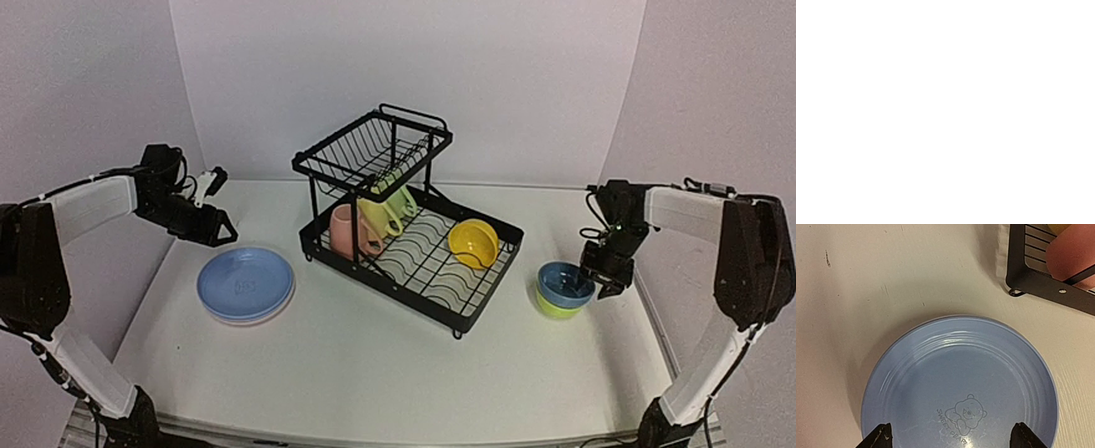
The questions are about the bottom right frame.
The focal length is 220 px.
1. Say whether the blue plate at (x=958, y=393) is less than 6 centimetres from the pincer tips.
No
